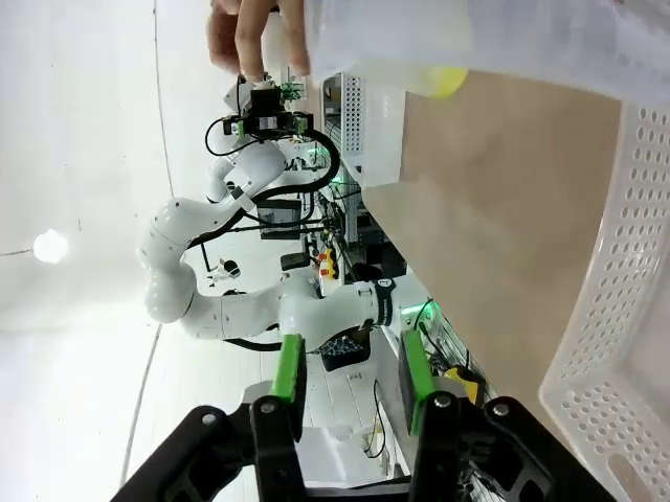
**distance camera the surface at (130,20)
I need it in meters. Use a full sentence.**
Along the camera's viewing axis, the surface at (130,20) is 3.008 m out.

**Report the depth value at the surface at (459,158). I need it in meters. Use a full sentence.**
In this image, the depth of the surface at (459,158) is roughly 0.492 m.

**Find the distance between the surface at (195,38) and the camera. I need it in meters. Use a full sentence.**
The distance between the lens and the surface at (195,38) is 3.319 m.

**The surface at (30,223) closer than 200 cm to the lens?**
No

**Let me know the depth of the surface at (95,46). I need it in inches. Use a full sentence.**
The surface at (95,46) sits 119.0 in from the camera.

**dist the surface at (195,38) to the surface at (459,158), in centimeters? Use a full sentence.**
Between the surface at (195,38) and the surface at (459,158), the distance is 391.8 cm.

